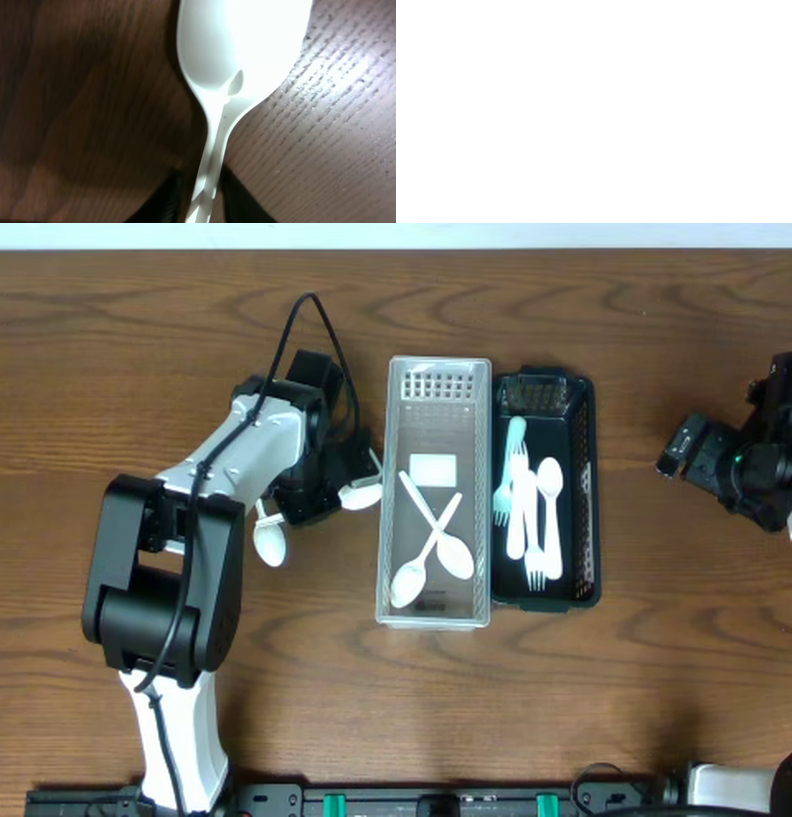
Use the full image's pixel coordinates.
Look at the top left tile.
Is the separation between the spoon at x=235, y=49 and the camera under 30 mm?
no
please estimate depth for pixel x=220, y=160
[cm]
8.4 cm
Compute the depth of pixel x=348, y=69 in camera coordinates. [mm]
69 mm
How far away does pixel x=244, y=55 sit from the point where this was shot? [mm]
61 mm
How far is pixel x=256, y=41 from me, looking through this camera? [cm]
5.9 cm
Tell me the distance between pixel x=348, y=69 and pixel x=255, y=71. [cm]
3.4 cm
